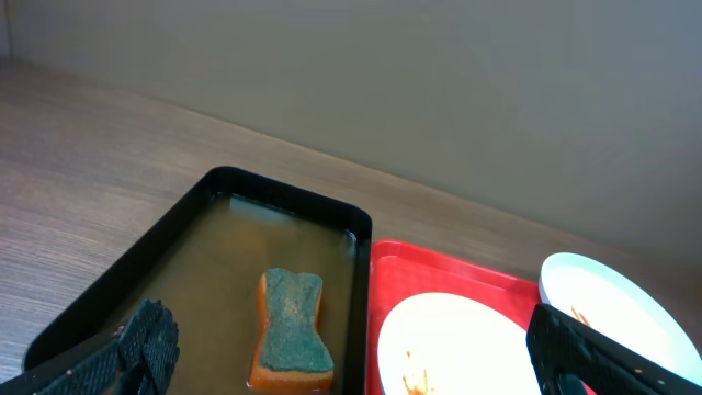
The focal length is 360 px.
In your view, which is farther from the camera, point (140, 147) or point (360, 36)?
point (360, 36)

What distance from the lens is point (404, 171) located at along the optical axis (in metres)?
0.62

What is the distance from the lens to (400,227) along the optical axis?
1.588 feet

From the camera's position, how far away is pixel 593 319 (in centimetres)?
42.0

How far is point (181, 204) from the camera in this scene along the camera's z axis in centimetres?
32.5

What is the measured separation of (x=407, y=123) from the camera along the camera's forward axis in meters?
0.58

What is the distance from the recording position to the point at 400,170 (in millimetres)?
622

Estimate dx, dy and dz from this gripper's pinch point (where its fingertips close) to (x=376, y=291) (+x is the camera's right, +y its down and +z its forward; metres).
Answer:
(0.026, 0.059, 0.262)

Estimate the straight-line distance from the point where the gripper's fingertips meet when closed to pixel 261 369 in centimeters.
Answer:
15.9

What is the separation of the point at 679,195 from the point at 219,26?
0.83 m

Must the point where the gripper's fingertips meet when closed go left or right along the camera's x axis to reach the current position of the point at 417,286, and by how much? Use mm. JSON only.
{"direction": "right", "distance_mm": 71}

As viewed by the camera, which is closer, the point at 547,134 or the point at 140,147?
the point at 140,147

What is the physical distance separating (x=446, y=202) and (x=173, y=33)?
0.49 meters

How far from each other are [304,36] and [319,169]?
194 millimetres

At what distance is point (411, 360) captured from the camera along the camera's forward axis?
0.978ft

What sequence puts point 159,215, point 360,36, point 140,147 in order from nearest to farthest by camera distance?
point 159,215, point 140,147, point 360,36

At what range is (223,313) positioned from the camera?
27.6 centimetres

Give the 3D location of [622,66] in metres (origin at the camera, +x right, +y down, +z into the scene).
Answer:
(0.405, -0.198, 0.527)

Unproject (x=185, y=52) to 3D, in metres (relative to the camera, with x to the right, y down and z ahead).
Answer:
(-0.249, -0.219, 0.529)

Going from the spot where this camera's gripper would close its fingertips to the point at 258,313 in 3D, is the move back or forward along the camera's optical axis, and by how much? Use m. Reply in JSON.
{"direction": "forward", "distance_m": 0.176}

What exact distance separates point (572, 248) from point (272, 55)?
23.21 inches

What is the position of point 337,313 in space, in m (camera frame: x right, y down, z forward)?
(-0.013, 0.101, 0.314)

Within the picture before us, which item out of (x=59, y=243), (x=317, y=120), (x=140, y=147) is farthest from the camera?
(x=317, y=120)

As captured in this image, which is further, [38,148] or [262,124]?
[262,124]

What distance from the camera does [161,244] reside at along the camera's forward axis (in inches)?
11.81

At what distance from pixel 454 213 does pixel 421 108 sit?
177mm

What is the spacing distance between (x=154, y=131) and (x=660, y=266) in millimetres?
920
